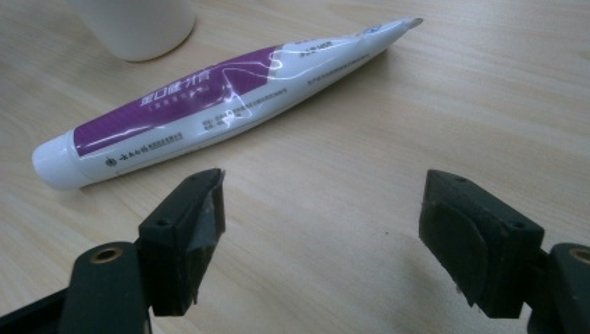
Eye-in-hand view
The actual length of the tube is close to 19.5 centimetres.
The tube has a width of 3.6 centimetres.
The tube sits 15.1 centimetres from the camera.
